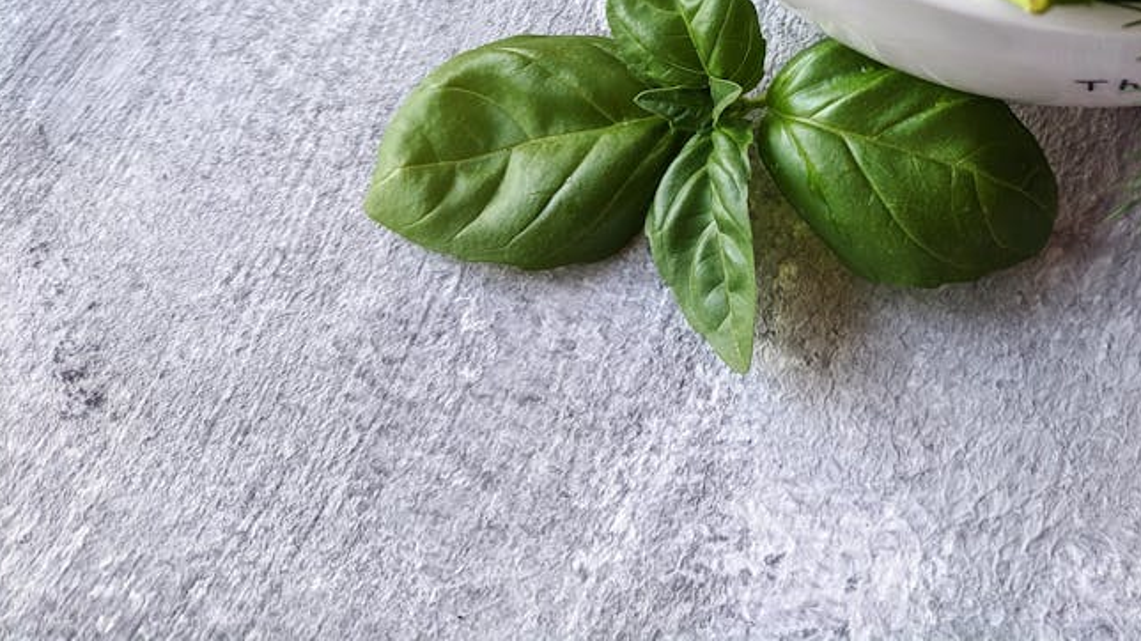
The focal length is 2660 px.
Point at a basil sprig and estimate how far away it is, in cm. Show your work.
Location: (700, 139)
Endpoints: (397, 112), (1056, 186)
Apparent span = sqrt((1056 - 397)^2 + (186 - 112)^2) = 663 px
Actual span: about 11.2 cm
Distance = focal length * actual span / apparent span = 2660 * 11.2 / 663 = 44.9 cm
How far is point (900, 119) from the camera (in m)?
0.441
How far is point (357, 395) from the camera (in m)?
0.446
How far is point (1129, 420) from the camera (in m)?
0.444
